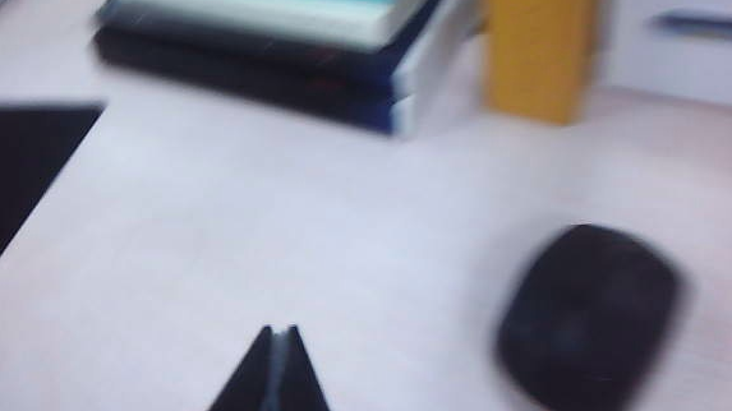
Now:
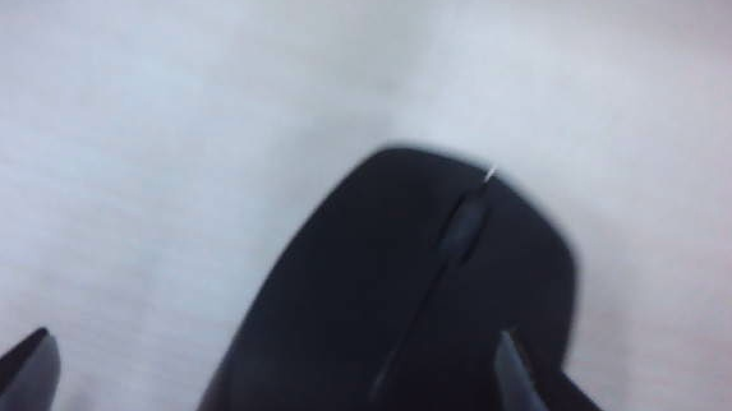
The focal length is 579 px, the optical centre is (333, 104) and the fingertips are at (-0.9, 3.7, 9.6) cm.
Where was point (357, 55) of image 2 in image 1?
[552, 181]
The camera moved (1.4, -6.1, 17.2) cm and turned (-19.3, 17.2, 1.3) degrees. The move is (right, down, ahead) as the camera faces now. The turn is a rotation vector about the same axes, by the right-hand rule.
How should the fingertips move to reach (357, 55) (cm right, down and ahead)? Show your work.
In image 1: (552, 181)
Lens distortion: small
Corrected for the turn = (552, 181) rotated by (19.3, -17.2, -1.3) degrees = (368, -19)
Disparity in y = -19 − 55 = -74 px
Pixels from centre = -19 − 104 = -123 px
Depth = (focal length × move down − pixels from centre × move ahead) / disparity = (579 × (-6.1) − (-123) × 17.2) / (-74) = (-3531.9 − (-2115.6)) / (-74) = -1416.3 / (-74) = 19.1 cm
Right of the camera = (x − centre x) × depth / focal length = (357 − 333) × 19.1 / 579 = 0.8 cm
Down from the camera = (y − centre y) × depth / focal length = (55 − 104) × 19.1 / 579 = -1.6 cm
From the fingertips = (right, down, depth) − fingertips = (0.8, -1.6, 19.1) − (-0.9, 3.7, 9.6) = (1.7, -5.3, 9.5) cm
Would the fingertips close on that exact spot? no
